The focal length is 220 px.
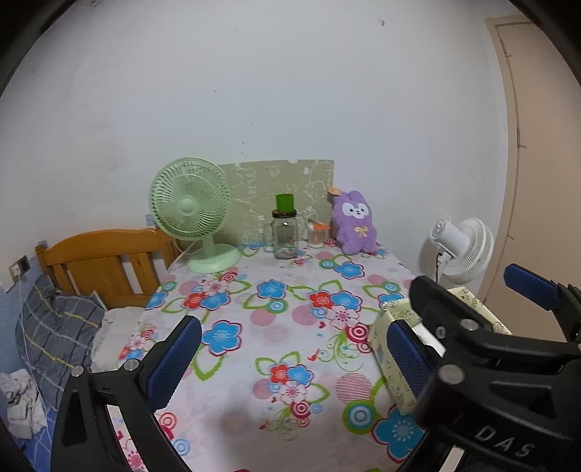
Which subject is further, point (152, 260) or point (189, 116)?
point (152, 260)

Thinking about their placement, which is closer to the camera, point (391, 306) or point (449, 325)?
point (449, 325)

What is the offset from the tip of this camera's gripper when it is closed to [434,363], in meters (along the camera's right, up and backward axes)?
(0.052, -0.006, 0.068)

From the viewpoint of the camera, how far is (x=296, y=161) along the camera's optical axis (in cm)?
69.8

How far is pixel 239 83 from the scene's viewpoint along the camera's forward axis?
551mm

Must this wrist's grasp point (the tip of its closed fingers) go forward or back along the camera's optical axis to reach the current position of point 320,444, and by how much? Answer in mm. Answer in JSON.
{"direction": "forward", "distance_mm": 77}

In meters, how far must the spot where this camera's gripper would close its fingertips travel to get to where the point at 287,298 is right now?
0.378

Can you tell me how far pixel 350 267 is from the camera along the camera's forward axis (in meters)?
0.620

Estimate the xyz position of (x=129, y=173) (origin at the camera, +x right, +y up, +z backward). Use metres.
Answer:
(-0.590, 0.292, -0.609)

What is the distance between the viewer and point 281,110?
2.014 feet

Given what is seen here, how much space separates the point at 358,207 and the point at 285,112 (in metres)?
0.395

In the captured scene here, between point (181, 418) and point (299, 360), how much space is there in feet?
0.715

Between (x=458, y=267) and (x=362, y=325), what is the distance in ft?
1.971

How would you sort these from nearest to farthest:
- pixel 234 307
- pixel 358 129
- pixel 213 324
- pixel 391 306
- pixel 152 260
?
pixel 391 306 < pixel 213 324 < pixel 234 307 < pixel 358 129 < pixel 152 260

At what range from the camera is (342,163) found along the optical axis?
715 millimetres

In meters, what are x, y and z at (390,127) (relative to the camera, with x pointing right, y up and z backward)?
(0.360, 0.465, -0.669)

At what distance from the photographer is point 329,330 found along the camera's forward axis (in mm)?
406

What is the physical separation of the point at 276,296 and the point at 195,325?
412 millimetres

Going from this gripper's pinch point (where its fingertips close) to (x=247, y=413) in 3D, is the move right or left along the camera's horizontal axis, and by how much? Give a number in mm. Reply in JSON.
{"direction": "left", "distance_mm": 64}

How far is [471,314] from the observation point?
0.062 metres

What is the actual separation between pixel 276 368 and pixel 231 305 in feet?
0.661

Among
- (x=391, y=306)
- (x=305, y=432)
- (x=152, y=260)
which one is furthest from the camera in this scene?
(x=152, y=260)

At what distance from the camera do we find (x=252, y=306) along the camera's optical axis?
47.8 cm

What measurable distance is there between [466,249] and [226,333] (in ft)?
2.887

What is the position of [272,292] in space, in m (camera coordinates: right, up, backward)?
(-0.049, -0.092, -0.524)

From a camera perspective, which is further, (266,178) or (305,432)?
(266,178)

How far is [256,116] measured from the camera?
24.12 inches
